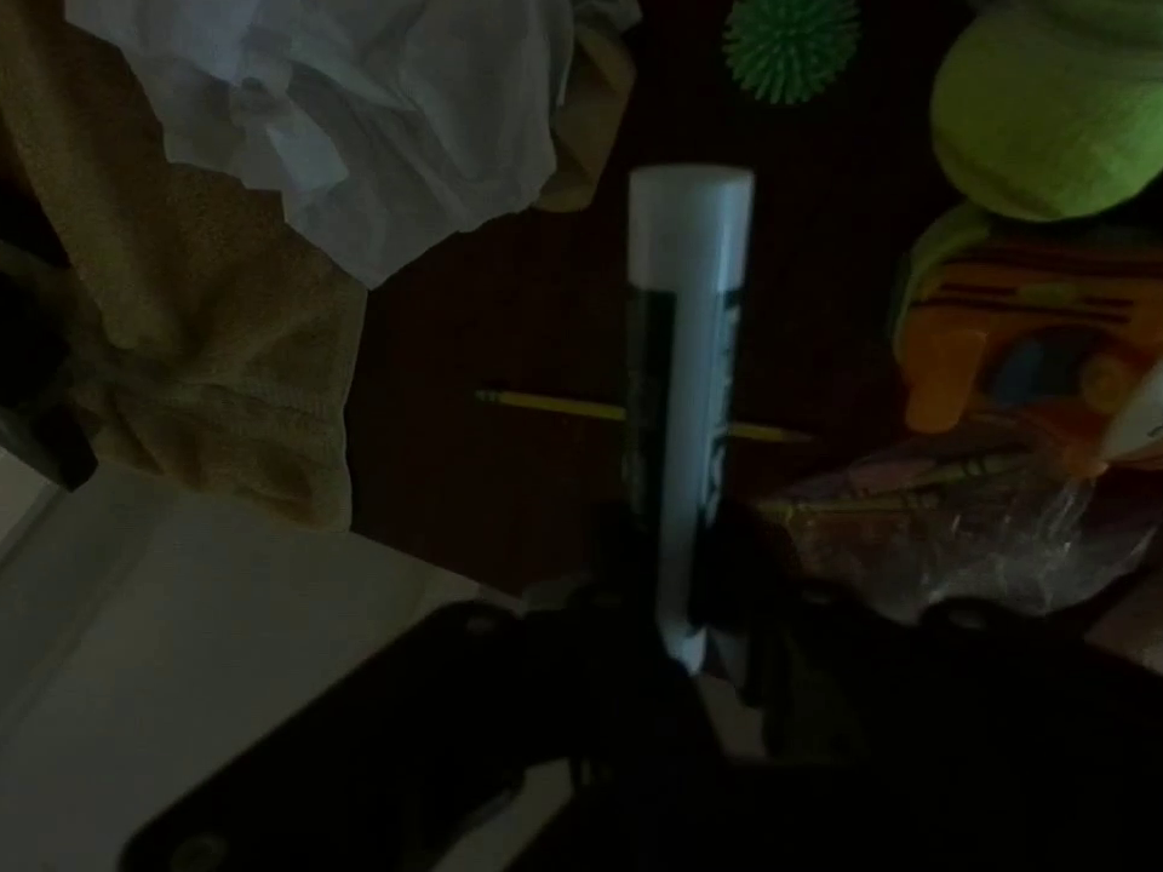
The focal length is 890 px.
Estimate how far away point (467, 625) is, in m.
0.12
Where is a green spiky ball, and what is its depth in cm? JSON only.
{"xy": [790, 47], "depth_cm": 27.2}
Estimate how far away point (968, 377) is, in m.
0.29
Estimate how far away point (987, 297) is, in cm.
28.0
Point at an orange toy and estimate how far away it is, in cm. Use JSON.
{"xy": [1098, 351], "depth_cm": 27.5}
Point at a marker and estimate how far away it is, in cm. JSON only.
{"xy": [689, 303], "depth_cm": 13.6}
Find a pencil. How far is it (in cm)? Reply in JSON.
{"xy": [551, 403], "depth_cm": 46.1}
